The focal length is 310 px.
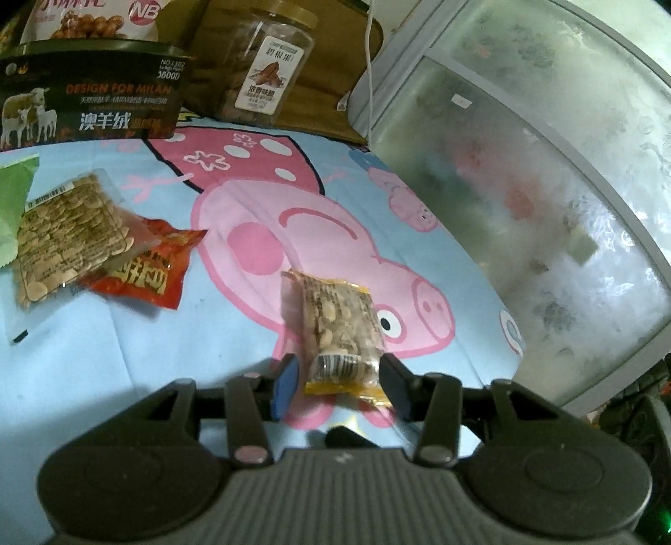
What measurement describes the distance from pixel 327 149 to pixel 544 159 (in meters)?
0.350

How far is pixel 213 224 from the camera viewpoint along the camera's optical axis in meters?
0.193

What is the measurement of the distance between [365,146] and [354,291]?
42.0 centimetres

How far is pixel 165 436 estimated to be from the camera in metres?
0.060

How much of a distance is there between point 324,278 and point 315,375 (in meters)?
0.086

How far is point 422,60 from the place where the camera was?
495 mm

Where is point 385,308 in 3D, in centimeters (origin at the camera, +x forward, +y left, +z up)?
(23.7, -3.2, -1.5)

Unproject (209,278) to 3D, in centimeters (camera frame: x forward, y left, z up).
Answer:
(16.5, 7.5, 0.5)

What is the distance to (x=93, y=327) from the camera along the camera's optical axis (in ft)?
0.353

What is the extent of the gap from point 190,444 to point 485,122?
1.924ft

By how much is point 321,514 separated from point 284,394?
0.068m

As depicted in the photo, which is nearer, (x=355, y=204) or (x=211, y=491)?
(x=211, y=491)

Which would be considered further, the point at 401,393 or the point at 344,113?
the point at 344,113

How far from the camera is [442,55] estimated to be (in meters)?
0.462

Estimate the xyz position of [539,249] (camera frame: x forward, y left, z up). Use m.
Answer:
(0.442, -0.323, 0.064)

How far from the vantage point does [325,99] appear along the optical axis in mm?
538

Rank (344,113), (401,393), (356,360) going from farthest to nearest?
(344,113) > (356,360) > (401,393)

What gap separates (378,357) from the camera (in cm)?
17.0

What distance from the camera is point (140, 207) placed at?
0.167 metres

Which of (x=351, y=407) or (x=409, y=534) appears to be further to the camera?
(x=351, y=407)

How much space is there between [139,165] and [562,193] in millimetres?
553

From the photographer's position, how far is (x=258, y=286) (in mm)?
181

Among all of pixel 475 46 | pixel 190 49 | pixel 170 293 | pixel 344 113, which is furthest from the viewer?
pixel 344 113
